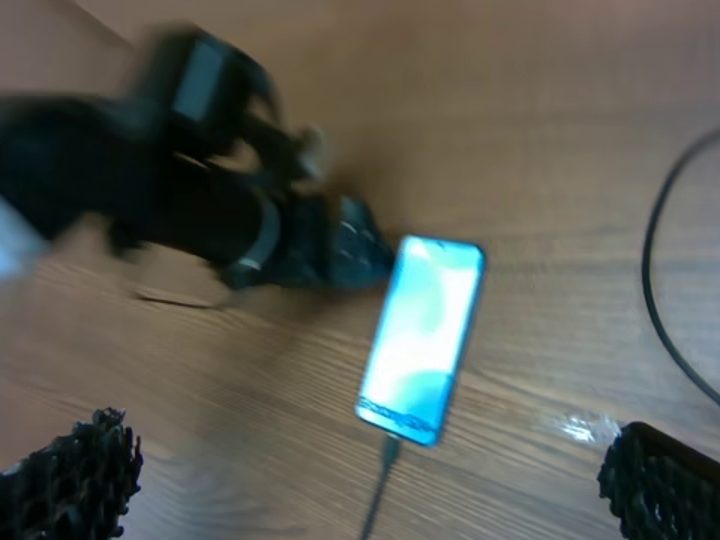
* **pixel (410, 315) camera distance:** 40.0 centimeters.
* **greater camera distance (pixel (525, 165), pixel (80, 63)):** Pixel (80, 63).
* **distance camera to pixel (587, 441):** 31.1 centimeters.
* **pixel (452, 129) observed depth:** 43.2 centimeters.
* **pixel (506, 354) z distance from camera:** 35.5 centimeters.
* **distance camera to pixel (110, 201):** 24.5 centimeters.
